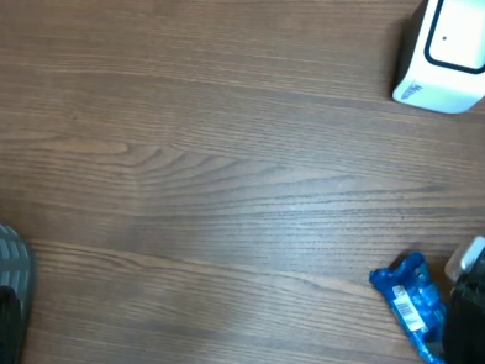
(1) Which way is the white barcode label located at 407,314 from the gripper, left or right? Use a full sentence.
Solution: To line up with the white barcode label located at 407,314, the gripper must shift right.
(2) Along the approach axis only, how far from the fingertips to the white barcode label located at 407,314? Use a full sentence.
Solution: The forward offset of the white barcode label located at 407,314 from the gripper's fingertips along the tool axis is 232 mm.
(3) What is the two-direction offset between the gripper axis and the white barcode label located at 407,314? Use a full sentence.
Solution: In gripper coordinates, pointing the fingers straight at the white barcode label located at 407,314 calls for a shift of 186 mm right and 242 mm down.
